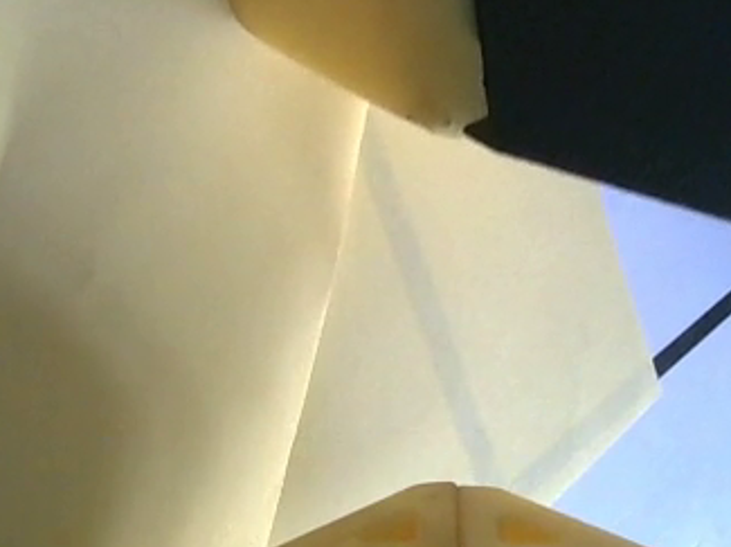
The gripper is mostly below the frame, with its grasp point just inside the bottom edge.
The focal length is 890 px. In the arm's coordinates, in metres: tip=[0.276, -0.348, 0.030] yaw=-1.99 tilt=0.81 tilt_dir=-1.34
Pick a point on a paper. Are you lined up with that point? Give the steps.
Paper: pixel (480, 350)
Spot straight below the gripper: (343, 486)
Error right in the picture ~ 0.022 m
Error up in the picture ~ 0.015 m
Picture right, in the arm's axes = (cos(yaw), sin(yaw)) = (cos(-1.99), sin(-1.99)) = (-0.407, -0.913)
Picture up, in the arm's axes = (-sin(yaw), cos(yaw)) = (0.913, -0.407)
Move = error right * picture right + error up * picture up = 0.022 * (-0.407, -0.913) + 0.015 * (0.913, -0.407) = (0.005, -0.026) m
New position = tip + move = (0.276, -0.348) + (0.005, -0.026) = (0.281, -0.374) m
Length of the move = sqrt(0.005**2 + (-0.026)**2) = 0.026 m
Lined up (within 0.02 m)? 0.026 >= 0.02, so no
